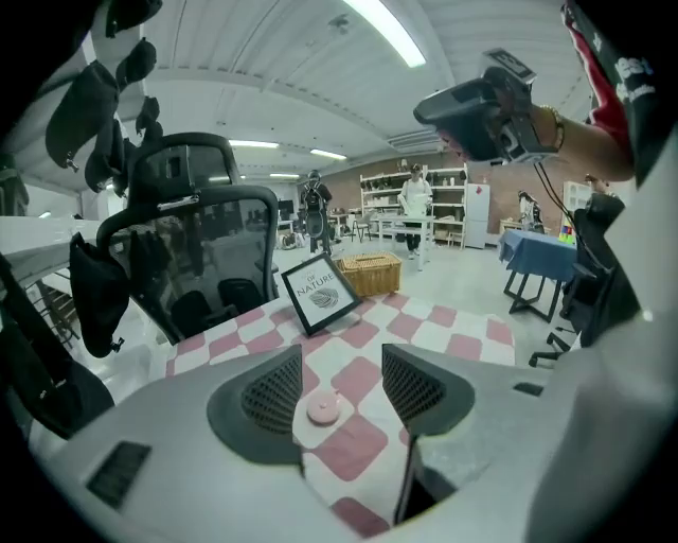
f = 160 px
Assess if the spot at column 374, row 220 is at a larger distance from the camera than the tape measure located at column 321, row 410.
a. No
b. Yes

b.

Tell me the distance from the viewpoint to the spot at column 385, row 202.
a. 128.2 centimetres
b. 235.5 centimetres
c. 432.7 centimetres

c.

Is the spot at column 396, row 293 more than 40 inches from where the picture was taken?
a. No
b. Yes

a.

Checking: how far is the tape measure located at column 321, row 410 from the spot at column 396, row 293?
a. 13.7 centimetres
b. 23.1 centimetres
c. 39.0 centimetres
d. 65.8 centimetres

c.

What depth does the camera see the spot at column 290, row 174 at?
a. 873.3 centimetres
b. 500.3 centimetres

b.

